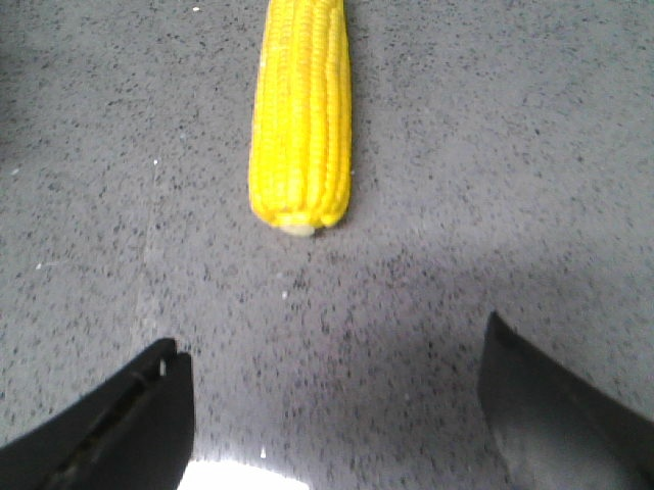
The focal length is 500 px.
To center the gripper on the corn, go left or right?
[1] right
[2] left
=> 2
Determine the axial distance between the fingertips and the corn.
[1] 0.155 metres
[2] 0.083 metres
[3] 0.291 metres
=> 1
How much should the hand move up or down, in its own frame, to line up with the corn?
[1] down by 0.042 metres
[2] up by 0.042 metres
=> 2
